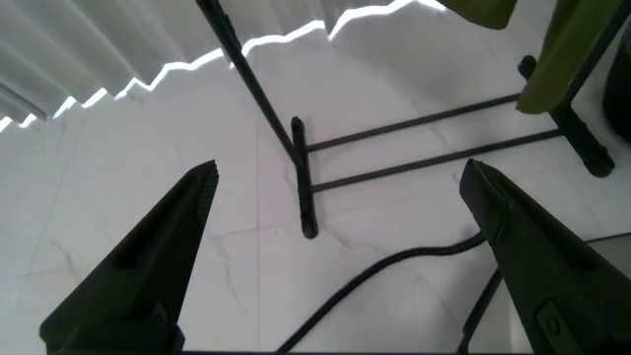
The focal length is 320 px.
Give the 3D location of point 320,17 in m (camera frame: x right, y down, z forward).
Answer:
(0.029, -0.619, 1.222)

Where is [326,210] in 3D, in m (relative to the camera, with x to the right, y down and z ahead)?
(0.037, 0.087, 0.885)

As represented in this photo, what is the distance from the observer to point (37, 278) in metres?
1.005

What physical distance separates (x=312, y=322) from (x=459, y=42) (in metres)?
0.983

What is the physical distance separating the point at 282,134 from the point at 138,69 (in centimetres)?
88.4

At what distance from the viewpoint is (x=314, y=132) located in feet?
3.384

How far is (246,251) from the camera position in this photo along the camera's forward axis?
2.903 ft

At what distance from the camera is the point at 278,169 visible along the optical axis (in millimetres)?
996

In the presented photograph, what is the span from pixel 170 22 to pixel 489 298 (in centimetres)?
135.2

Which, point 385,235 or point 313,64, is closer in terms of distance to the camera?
point 385,235

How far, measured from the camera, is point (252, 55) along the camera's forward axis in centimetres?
129.8

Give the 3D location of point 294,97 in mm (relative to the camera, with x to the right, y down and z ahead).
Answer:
(-66, -288, 1131)

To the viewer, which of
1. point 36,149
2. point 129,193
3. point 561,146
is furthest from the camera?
point 36,149

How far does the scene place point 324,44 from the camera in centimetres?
121.9

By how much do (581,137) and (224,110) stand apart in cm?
107.4

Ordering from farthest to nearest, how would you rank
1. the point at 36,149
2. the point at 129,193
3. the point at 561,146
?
the point at 36,149
the point at 129,193
the point at 561,146

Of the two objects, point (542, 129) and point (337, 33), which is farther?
point (337, 33)

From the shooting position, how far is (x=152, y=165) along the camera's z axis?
3.737 feet

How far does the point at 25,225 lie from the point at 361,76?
129.9cm

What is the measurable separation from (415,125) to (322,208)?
368 mm

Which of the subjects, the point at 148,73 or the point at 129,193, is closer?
the point at 129,193

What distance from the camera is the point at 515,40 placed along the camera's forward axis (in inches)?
39.83

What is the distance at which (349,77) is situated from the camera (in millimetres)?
1109
